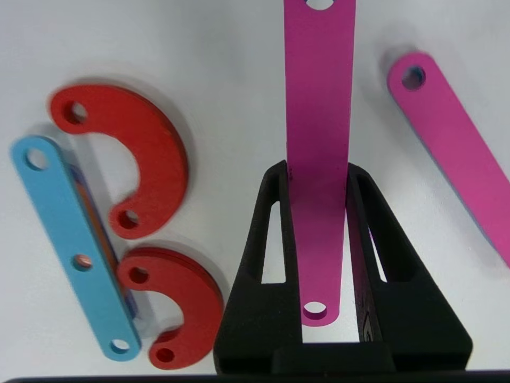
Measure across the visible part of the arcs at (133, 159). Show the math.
Actual span: about 6.4 cm
Endpoints: (92, 84), (167, 221)
Span in the image = sqrt((167 - 92)^2 + (221 - 84)^2) = 156 px
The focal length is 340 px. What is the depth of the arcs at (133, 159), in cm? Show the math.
Distance from the camera = focal length * actual span / span in the image = 340 * 6.4 / 156 = 13.9 cm
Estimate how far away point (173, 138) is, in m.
0.145
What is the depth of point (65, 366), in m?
0.195
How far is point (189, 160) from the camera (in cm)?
15.4
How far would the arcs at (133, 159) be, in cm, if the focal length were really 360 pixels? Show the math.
Distance from the camera = focal length * actual span / span in the image = 360 * 6.4 / 156 = 14.8 cm
